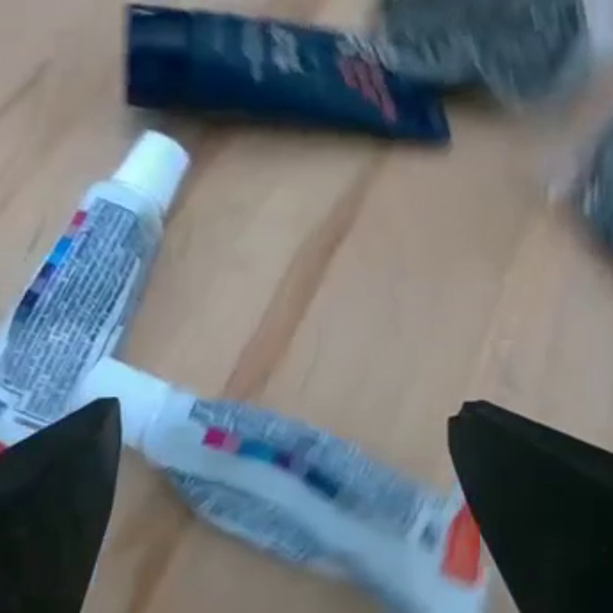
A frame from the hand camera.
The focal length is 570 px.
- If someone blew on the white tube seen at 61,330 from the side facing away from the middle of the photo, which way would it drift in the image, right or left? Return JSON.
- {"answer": "right"}
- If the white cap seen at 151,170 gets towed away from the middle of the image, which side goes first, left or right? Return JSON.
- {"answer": "left"}
